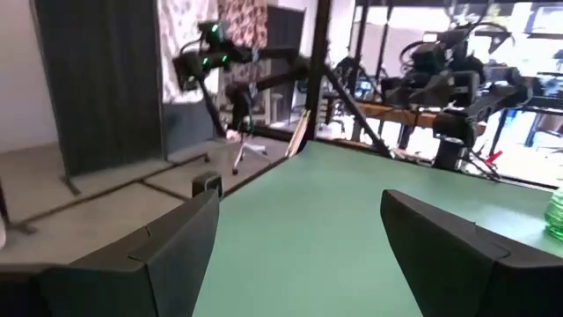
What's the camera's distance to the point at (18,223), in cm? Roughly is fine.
183 centimeters.
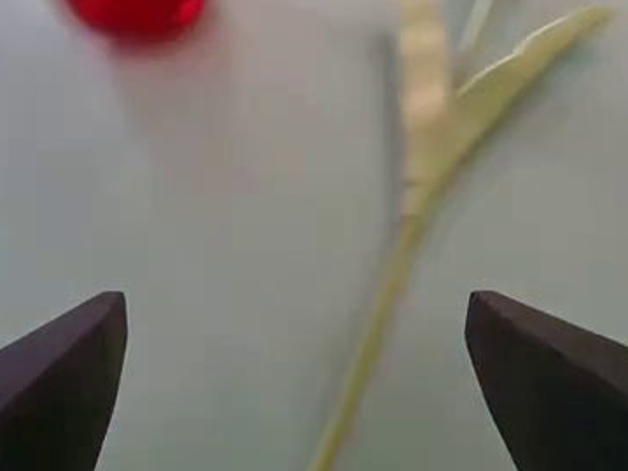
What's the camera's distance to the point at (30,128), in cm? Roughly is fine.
23 centimeters.
